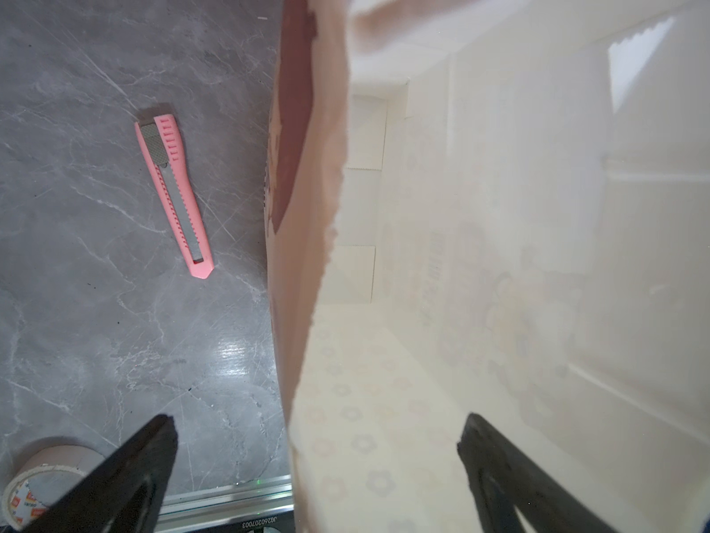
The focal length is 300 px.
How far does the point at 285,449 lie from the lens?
14.87 inches

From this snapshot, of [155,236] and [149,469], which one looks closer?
[149,469]

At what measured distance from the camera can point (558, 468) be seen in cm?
15.4

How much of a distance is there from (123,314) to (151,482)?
10.63 inches

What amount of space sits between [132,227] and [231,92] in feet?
0.50

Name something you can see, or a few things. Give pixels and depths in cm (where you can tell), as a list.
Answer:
- bag [503,231]
- pink utility knife [173,194]: 26.0 cm
- tape roll [37,479]: 27.7 cm

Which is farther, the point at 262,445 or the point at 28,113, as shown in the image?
the point at 262,445

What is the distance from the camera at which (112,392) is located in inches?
11.56

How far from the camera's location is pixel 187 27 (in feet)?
0.79

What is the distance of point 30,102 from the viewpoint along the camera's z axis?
21.7cm

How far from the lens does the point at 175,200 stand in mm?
262

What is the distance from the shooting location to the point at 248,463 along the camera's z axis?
36.6 centimetres

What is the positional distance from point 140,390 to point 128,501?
0.30m

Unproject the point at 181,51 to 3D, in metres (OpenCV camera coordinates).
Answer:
(-0.153, -0.177, 0.243)

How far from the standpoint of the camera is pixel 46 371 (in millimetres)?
268

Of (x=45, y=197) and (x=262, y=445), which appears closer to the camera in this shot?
(x=45, y=197)

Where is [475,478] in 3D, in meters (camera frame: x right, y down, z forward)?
(0.035, 0.058, 0.094)

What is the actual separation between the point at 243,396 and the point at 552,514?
1.112 feet
